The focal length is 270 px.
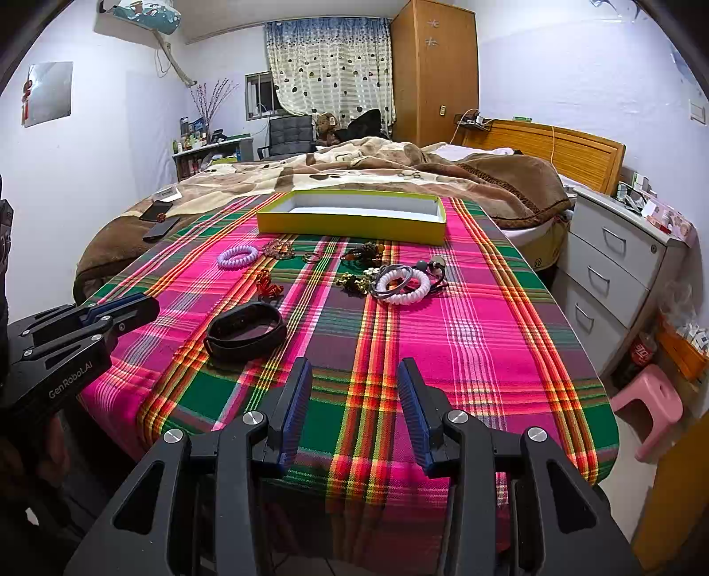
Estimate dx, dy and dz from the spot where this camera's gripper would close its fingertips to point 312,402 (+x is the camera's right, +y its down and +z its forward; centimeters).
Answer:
(-2.6, 3.0, 3.4)

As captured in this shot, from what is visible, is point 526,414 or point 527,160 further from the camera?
point 527,160

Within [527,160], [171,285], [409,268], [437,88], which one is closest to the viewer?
[409,268]

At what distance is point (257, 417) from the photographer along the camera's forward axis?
0.076 meters

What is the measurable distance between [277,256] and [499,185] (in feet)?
3.076

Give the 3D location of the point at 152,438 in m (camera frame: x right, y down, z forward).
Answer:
(-0.137, 0.097, 0.130)

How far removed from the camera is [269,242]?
373 millimetres

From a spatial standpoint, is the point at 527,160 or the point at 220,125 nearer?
the point at 527,160

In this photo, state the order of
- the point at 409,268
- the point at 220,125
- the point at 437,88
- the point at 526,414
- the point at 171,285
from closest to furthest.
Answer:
the point at 526,414
the point at 409,268
the point at 171,285
the point at 437,88
the point at 220,125

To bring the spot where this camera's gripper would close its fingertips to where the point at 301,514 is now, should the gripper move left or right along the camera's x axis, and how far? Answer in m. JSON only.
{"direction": "left", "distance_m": 0.028}

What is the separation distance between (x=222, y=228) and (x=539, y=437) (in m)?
0.505

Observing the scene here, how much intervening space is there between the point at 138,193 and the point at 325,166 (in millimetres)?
1583

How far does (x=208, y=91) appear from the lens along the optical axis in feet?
6.465

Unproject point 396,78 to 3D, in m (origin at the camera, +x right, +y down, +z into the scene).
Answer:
(0.434, -2.146, 2.010)

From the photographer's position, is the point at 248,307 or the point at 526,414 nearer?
the point at 526,414

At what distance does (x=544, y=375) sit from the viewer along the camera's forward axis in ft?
0.550

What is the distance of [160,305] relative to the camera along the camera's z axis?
0.823ft

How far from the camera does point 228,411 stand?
0.153 meters

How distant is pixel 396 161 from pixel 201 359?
4.651ft

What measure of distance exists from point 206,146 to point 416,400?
2.815 metres

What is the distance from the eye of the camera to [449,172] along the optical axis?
1097 millimetres

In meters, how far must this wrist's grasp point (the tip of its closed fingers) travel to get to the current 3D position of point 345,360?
0.064

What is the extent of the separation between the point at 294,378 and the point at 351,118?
9.804ft

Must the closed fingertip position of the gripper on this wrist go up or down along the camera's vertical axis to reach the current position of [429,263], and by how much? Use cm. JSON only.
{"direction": "up", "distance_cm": 7.3}

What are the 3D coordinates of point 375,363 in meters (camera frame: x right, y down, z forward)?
(0.016, 0.047, 0.189)

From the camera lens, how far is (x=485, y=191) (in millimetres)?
859

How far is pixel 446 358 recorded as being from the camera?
19.0cm
